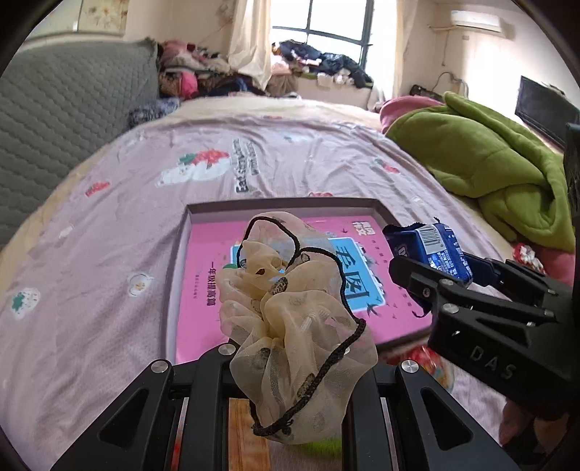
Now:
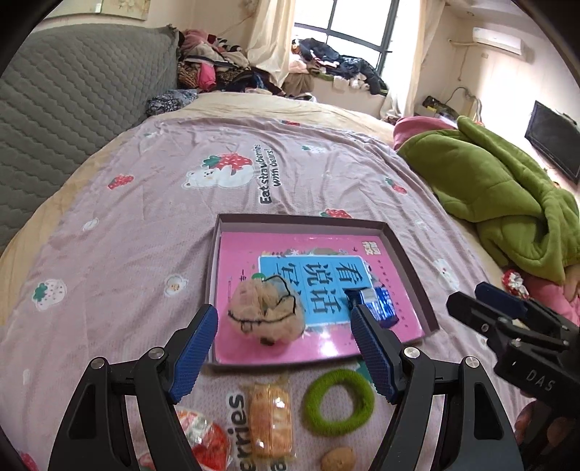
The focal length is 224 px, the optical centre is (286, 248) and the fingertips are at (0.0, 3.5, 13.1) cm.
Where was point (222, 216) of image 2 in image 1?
[191, 207]
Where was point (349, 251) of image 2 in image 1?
[338, 233]
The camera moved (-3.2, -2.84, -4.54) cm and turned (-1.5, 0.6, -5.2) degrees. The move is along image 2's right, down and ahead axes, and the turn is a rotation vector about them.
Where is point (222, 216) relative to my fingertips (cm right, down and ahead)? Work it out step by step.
In image 1: (191, 207)
Lens distortion: too large to triangulate
Depth by eye: about 33.6 cm
Right of the camera: about -10.0 cm
Down from the camera: about -5.0 cm
From the fingertips = (right, down, depth) - fingertips = (-10.0, -5.0, 33.6) - (0.0, 3.5, 13.1) = (-10.0, -8.5, 20.5) cm
Would closing now pinch that exact spot? no
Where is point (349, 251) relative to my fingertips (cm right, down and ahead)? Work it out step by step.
In image 1: (338, 233)
Lens distortion: small
Corrected for the turn = (338, 233) rotated by (1.5, -0.6, 5.2) degrees = (337, 232)
Shift in y = 232 - 251 = -19 px
Pixels from centre = 232 - 248 = -16 px
Depth = (focal length * move down - pixels from centre * move ahead) / shift = (224 * (-2.84) - (-16) * (-4.54)) / (-19) = (-636.16 - 72.64) / (-19) = -708.8 / (-19) = 37.3 cm
Right of the camera: about 10.8 cm
Down from the camera: about 0.5 cm
From the fingertips = (right, down, depth) - fingertips = (10.8, 0.5, 37.3) - (0.0, 3.5, 13.1) = (10.8, -3.0, 24.2) cm
Would closing now pinch that exact spot? no
